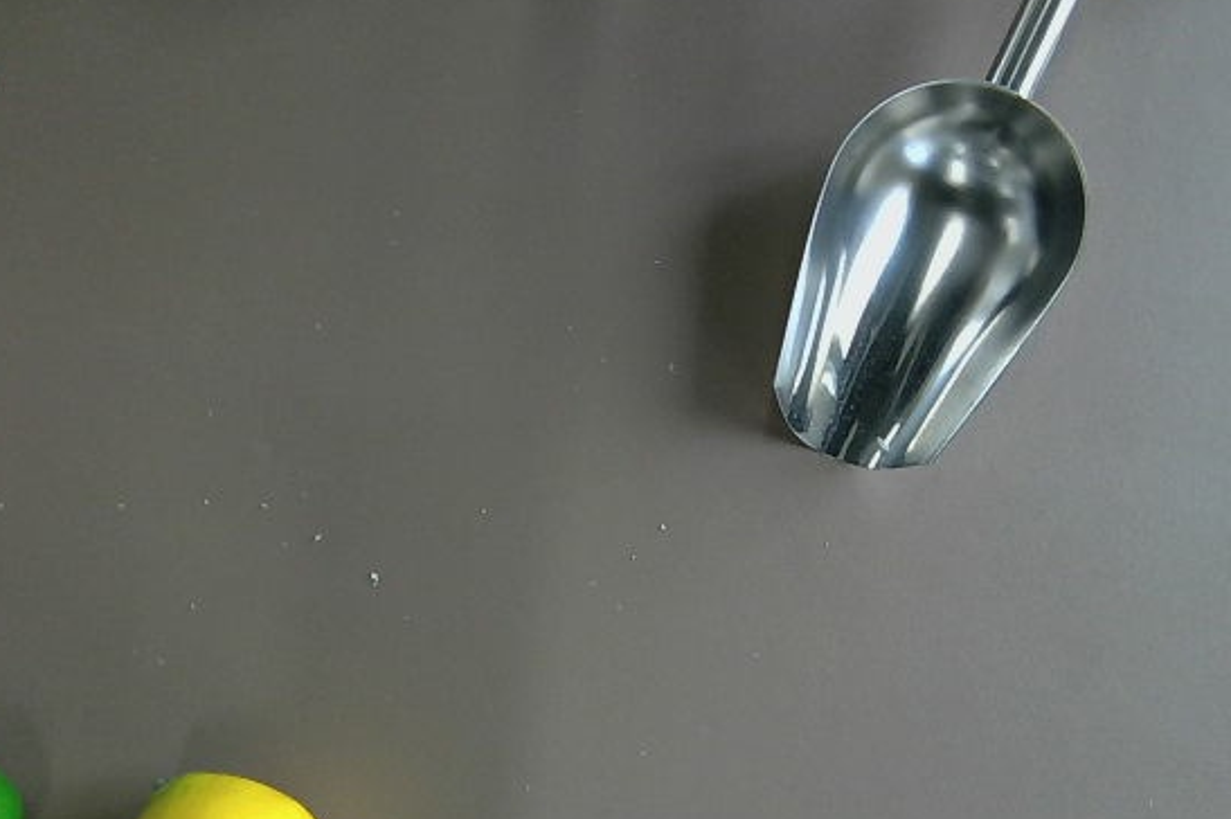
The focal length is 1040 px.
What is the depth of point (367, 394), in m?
0.413
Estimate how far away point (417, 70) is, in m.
0.425
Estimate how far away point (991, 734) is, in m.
0.412
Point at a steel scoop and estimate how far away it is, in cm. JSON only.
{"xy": [944, 241], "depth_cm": 40.6}
